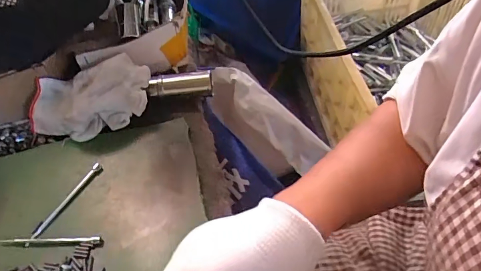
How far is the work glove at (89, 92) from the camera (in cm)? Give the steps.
Edges: (28, 116), (149, 79)
True size: about 13.1 cm
Size in the image = sqrt((149 - 28)^2 + (116 - 79)^2) = 127 px
Focal length: about 400 px
Depth = focal length * true size / size in the image = 400 * 13.1 / 127 = 41.3 cm
